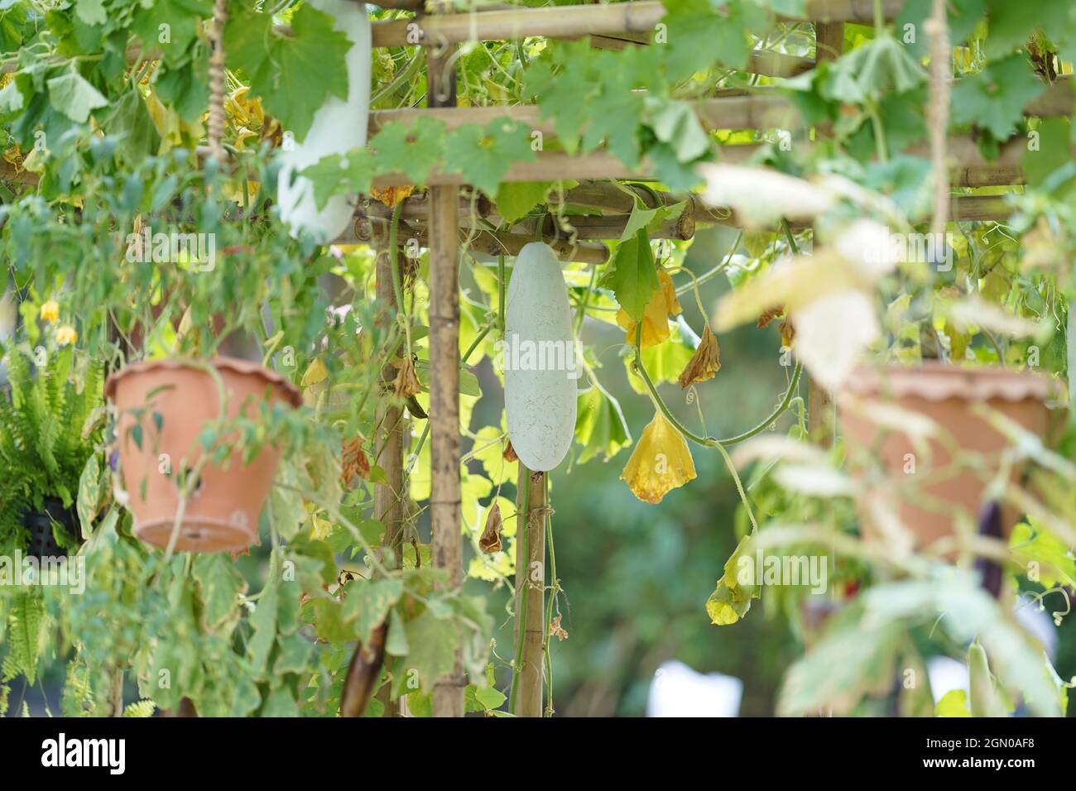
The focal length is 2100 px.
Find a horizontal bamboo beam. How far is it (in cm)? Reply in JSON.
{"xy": [547, 127], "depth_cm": 301.9}
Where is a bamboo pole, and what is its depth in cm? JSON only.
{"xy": [442, 372], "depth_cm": 306.5}
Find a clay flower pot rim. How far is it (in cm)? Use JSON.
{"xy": [950, 382], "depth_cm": 250.4}
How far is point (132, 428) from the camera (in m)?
2.753
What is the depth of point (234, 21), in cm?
305.5
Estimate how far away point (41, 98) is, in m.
3.169
